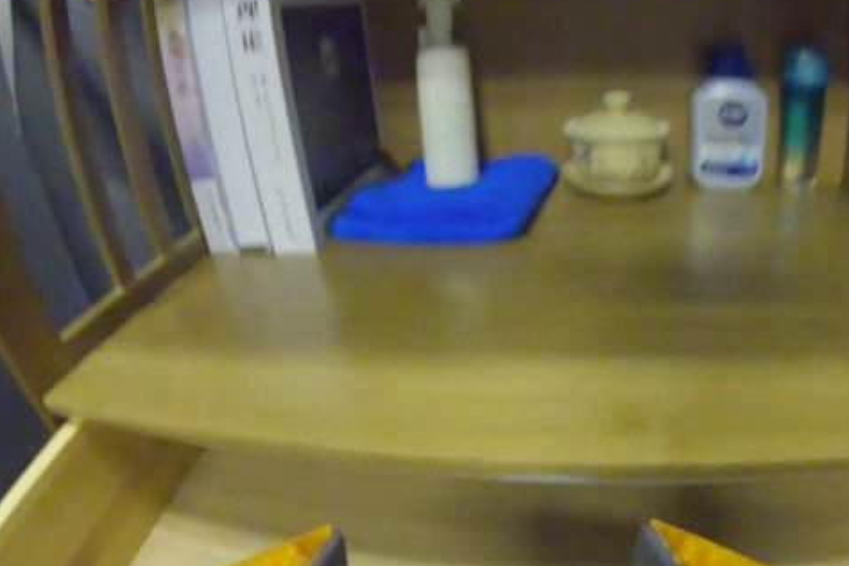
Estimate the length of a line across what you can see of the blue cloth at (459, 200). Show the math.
Actual size ≈ 14.5 cm
Edge pixels: (343, 210), (544, 194)
Size in pixels = √((544 - 343)² + (210 - 194)²) = 202 px
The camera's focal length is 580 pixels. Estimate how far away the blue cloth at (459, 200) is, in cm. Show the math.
Distance = focal length × actual size / size in pixels = 580 × 14.5 / 202 = 41.6 cm
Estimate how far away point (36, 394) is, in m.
0.231
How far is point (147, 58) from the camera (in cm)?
30.0
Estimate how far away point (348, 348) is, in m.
0.267
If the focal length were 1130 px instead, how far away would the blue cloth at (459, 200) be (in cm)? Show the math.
Distance = focal length × actual size / size in pixels = 1130 × 14.5 / 202 = 81.1 cm
